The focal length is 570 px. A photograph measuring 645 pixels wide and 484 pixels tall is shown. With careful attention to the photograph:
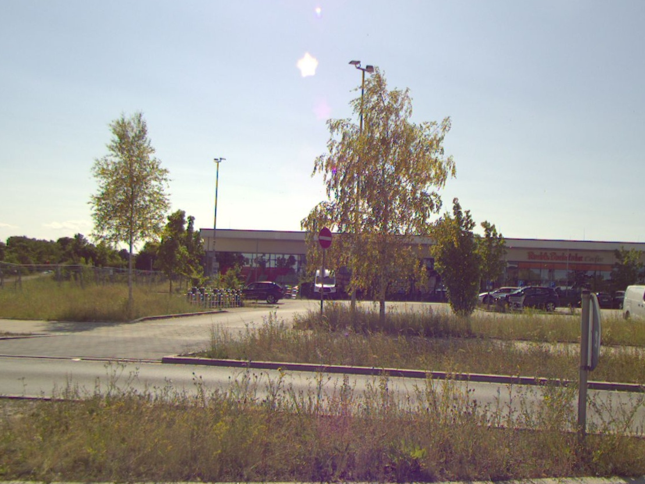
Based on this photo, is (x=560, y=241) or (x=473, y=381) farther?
(x=560, y=241)

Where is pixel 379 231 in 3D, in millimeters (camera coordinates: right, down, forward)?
(1818, -301, 18092)

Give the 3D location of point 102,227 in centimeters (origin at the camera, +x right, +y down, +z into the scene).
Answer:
(-757, -46, 2005)

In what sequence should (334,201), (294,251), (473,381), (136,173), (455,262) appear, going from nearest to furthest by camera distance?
(473,381) → (334,201) → (136,173) → (455,262) → (294,251)

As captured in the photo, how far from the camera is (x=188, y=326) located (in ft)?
48.7

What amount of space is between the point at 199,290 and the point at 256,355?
756 inches

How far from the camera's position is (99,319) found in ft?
53.1

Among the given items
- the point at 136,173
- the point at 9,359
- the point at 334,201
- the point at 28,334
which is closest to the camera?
the point at 9,359

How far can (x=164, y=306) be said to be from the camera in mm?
23023

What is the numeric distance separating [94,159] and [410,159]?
35.0ft

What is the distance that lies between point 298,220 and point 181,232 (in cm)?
2287

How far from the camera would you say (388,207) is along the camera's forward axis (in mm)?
16953

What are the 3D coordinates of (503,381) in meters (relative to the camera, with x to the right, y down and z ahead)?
(2.82, 2.08, 8.70)

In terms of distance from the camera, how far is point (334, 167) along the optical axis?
19.3 metres

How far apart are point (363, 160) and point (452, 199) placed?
253 inches

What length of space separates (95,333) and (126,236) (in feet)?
24.1

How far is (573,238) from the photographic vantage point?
57665 millimetres

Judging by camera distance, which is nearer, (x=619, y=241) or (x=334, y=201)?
(x=334, y=201)

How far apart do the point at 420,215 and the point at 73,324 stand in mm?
9918

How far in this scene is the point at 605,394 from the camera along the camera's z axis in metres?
7.83

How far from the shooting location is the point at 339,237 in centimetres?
1751

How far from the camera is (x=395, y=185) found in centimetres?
1913

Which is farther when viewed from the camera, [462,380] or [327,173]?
[327,173]
